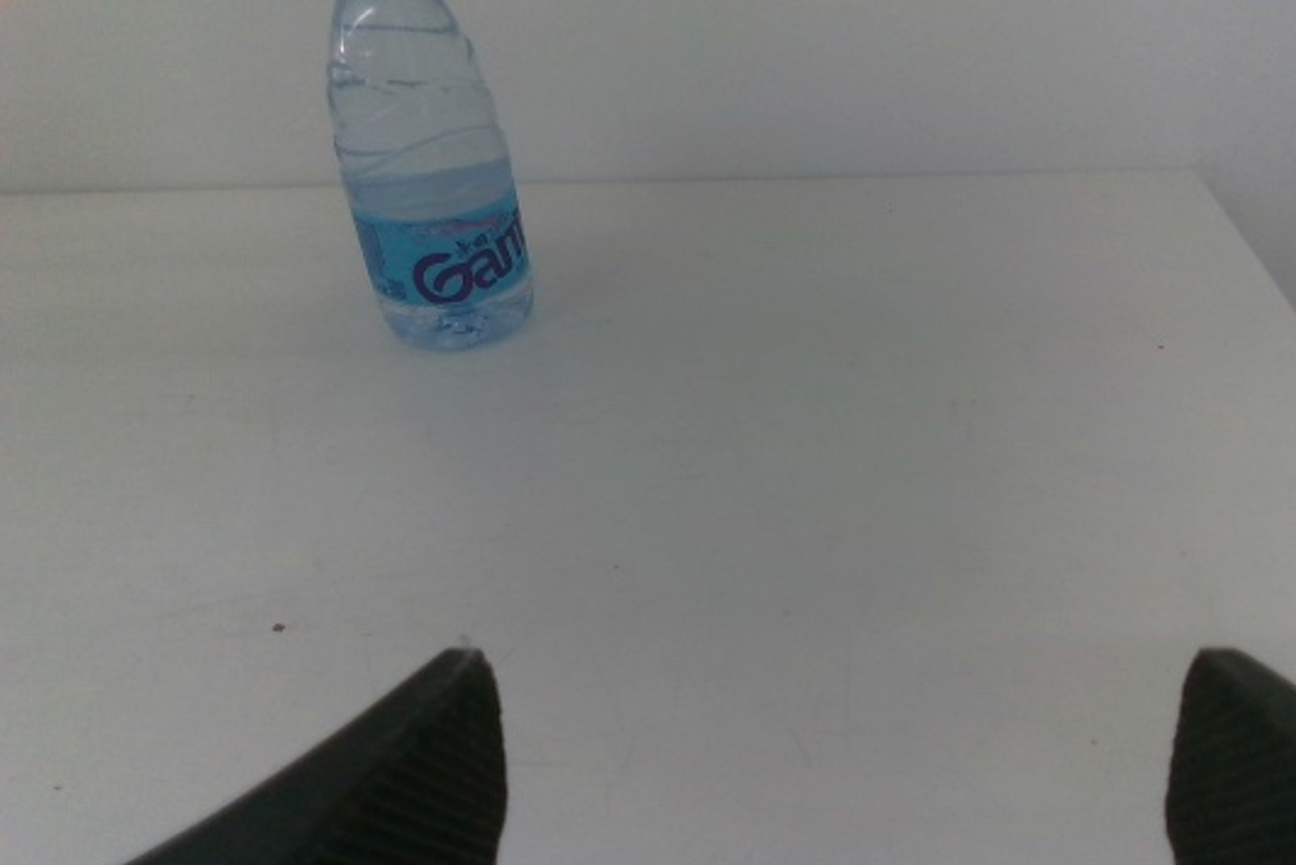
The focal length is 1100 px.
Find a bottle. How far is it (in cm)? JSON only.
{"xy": [420, 137], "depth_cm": 42.5}
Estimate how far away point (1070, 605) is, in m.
0.34
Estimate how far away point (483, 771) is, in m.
0.11
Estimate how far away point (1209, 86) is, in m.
0.59
